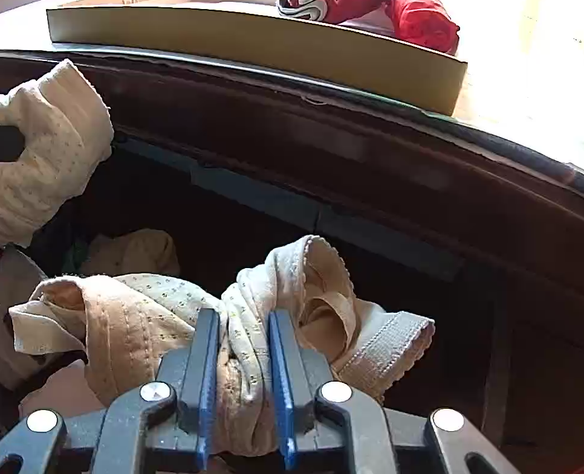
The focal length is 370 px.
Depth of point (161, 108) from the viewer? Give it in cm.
18.8 centimetres.
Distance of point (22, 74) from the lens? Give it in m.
0.216 metres.
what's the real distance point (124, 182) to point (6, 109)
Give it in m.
0.208 metres.
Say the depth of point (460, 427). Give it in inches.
2.8 inches.
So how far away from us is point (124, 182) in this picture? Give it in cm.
34.7 centimetres.
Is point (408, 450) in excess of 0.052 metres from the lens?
Yes.
